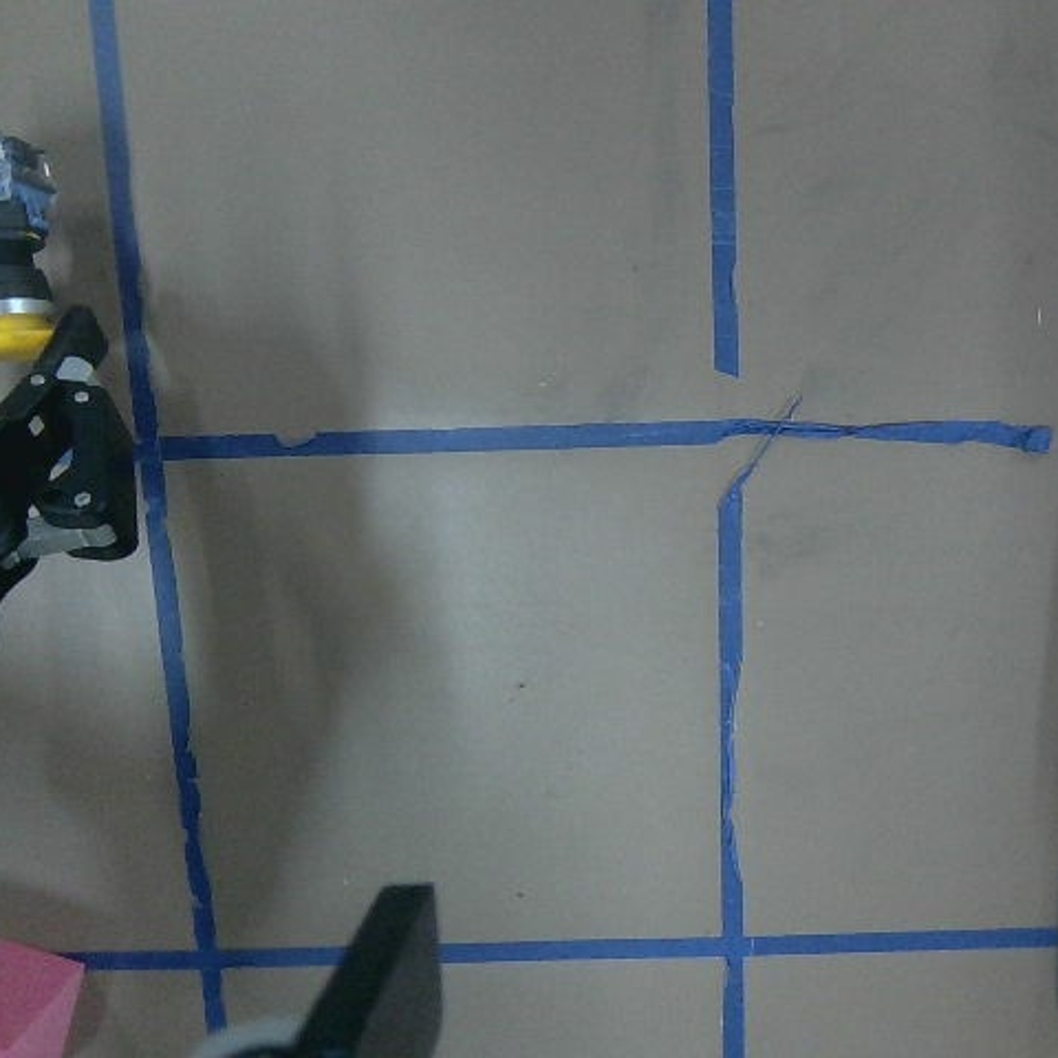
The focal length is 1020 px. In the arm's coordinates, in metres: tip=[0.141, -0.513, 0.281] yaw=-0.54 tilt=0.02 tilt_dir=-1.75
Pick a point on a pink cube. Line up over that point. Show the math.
Pink cube: at (16, 992)
Going straight down, the gripper lands at: (695, 588)
Gap right in the image: about -0.308 m
Gap up in the image: about -0.175 m
Image right, in the arm's axes = (cos(yaw), sin(yaw)) = (cos(-0.54), sin(-0.54)) = (0.858, -0.514)
Image up, in the arm's axes = (-sin(yaw), cos(yaw)) = (0.514, 0.858)
Move = gap right * image right + gap up * image up = -0.308 * (0.858, -0.514) + (-0.175) * (0.514, 0.858) = (-0.354, 0.008) m
Target = tip + move = (0.141, -0.513) + (-0.354, 0.008) = (-0.213, -0.505) m
Distance to move = sqrt((-0.354)^2 + 0.008^2) = 0.354 m
Lined up to begin with (within 0.02 m)? 0.354 >= 0.02, so no
